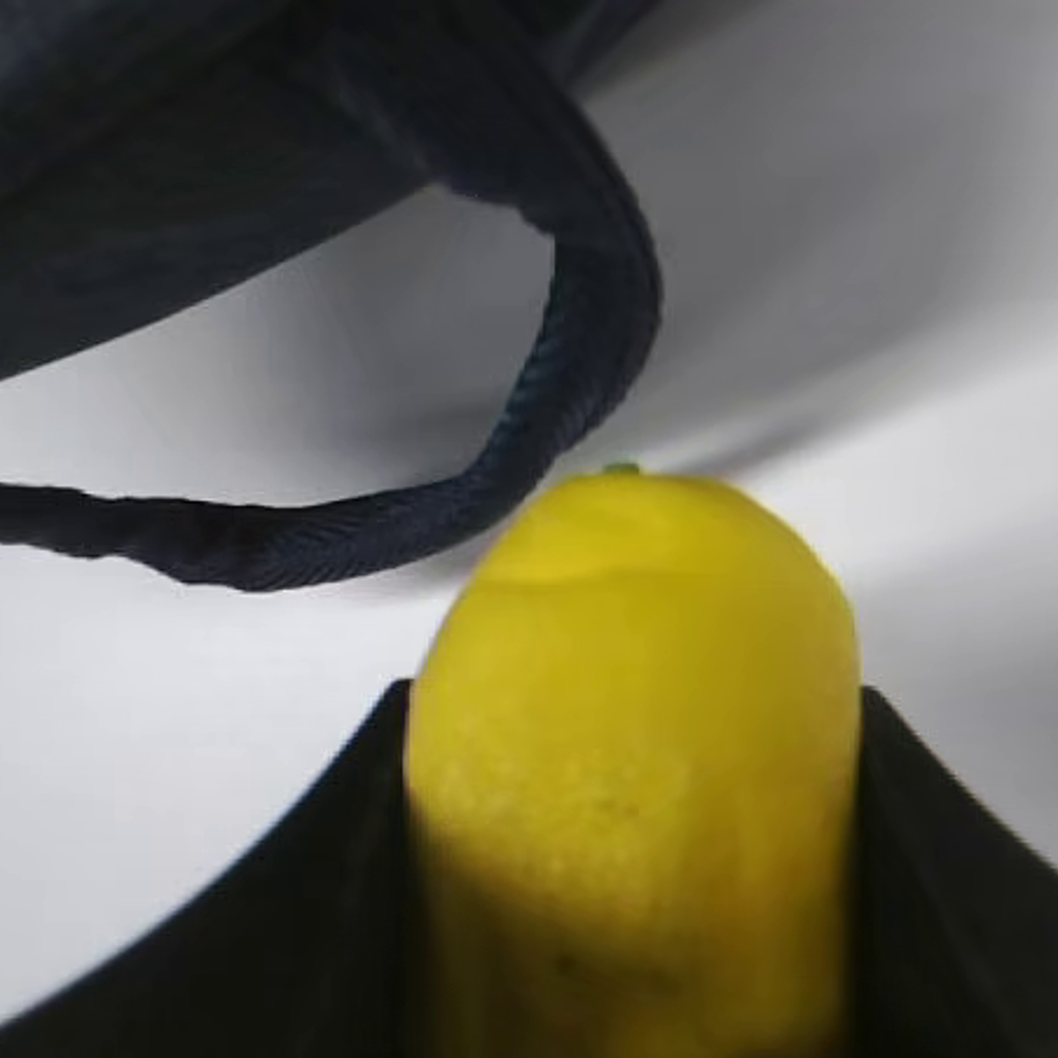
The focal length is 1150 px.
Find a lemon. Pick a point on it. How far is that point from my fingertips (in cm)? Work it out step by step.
Where the fingertips would meet: at (633, 761), depth ≈ 12.1 cm
Lemon: at (630, 747), depth ≈ 8.4 cm
Ahead = object depth − fingertip depth = 8.4 − 12.1 = -3.7 cm
Right of the fingertips ≈ 0.0 cm
Down from the fingertips ≈ -0.9 cm
Total distance = √(ahead² + right² + down²) = √((-3.7)² + 0.0² + (-0.9)²) = 3.8 cm
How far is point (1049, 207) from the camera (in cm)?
20.0
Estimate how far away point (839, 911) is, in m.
0.091
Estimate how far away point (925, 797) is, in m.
0.092
